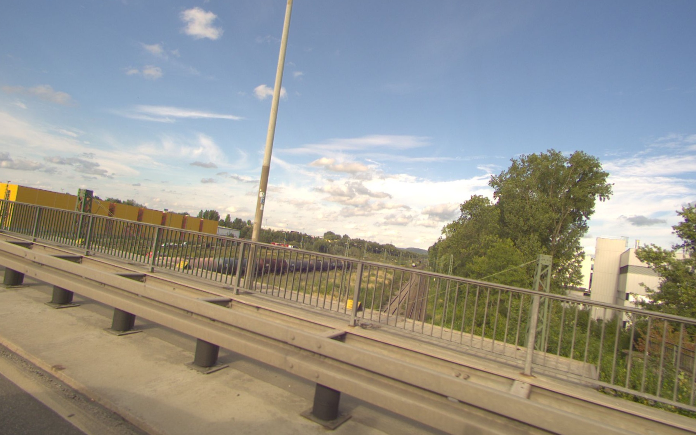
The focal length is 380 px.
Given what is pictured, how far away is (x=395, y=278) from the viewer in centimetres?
554

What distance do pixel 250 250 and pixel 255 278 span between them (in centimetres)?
59

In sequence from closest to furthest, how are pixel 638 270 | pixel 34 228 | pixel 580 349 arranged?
1. pixel 34 228
2. pixel 580 349
3. pixel 638 270

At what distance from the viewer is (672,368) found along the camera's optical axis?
1708 cm

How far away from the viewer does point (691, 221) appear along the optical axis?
25.5 meters

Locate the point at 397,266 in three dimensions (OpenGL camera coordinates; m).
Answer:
(0.74, -0.70, -5.69)

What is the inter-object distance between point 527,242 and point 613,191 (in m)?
21.2

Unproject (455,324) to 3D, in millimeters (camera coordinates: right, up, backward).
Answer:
(16447, -15720, -57398)

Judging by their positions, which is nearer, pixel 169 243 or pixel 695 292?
pixel 169 243

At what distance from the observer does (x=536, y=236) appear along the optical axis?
76.0m

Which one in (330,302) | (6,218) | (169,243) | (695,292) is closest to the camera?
(169,243)

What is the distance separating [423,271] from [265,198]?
355cm

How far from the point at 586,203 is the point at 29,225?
88680mm

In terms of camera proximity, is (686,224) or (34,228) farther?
(686,224)

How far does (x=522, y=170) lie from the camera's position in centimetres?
7902

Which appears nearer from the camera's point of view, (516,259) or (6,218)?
(6,218)

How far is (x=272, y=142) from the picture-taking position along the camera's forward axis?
7.51 m

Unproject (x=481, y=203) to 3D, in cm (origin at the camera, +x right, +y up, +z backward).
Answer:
(2641, 272, -7535)

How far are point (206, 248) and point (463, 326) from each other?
55.3 metres

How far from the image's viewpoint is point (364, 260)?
578 cm

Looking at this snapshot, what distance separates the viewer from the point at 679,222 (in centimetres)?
2674

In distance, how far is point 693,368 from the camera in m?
17.7

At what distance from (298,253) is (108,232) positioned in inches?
216
